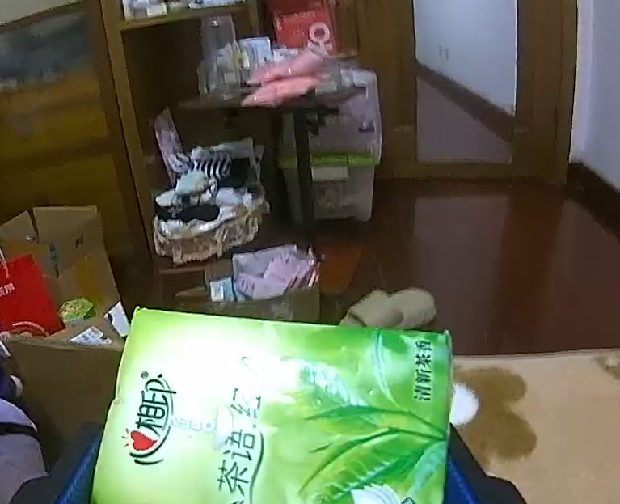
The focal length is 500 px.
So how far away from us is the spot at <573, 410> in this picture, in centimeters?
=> Roughly 28.9 centimeters from the viewpoint.
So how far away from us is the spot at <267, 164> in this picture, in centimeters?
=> Roughly 150.9 centimeters from the viewpoint.
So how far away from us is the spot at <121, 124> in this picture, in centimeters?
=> Roughly 117.2 centimeters from the viewpoint.
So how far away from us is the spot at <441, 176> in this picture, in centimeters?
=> Roughly 192.7 centimeters from the viewpoint.
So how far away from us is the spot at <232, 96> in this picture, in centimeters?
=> Roughly 106.4 centimeters from the viewpoint.
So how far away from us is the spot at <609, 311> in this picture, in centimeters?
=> Roughly 116.7 centimeters from the viewpoint.
